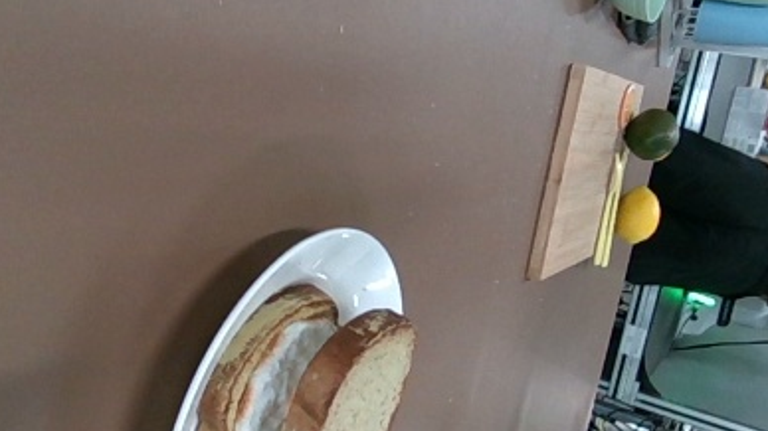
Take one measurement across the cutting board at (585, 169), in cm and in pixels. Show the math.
Actual span ~ 23.4 cm
Opposite edges: (565, 268), (606, 75)
Span in pixels = sqrt((606 - 565)**2 + (268 - 75)**2) = 197 px
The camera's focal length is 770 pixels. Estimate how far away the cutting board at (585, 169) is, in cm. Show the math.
Depth = focal length * actual span / span in pixels = 770 * 23.4 / 197 = 91.5 cm
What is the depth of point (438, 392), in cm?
69.0
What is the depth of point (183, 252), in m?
0.351
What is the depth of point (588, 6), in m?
0.809
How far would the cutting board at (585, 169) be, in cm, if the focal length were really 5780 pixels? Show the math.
Depth = focal length * actual span / span in pixels = 5780 * 23.4 / 197 = 686.6 cm
